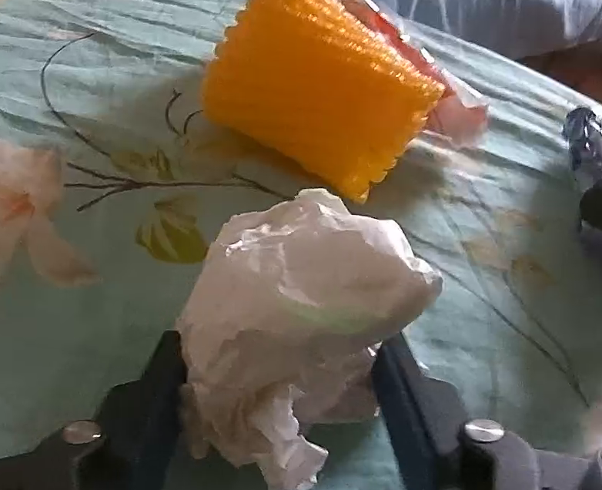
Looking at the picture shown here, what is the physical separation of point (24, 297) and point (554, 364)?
184 mm

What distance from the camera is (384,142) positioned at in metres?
0.16

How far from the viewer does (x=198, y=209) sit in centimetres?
16.5

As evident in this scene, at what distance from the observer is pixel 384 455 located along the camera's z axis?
12.7cm

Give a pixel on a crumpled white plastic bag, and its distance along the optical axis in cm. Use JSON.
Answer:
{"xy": [303, 302], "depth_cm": 9.6}

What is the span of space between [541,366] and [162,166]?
160mm

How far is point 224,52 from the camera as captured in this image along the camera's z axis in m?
0.16

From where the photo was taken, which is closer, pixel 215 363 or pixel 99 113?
pixel 215 363

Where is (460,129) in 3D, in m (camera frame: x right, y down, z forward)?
(0.071, -0.051, 0.202)

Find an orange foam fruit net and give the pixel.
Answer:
(315, 78)

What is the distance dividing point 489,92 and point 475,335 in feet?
0.60

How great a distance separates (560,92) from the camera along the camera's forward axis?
31.8 cm

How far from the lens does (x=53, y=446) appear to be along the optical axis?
0.07 m

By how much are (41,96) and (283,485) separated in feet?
0.59

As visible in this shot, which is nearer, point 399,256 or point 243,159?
point 399,256

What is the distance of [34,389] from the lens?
112 millimetres

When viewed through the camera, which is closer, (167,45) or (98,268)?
(98,268)

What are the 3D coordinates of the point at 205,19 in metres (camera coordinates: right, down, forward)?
(-0.054, -0.128, 0.251)

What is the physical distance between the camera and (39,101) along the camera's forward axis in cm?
17.8
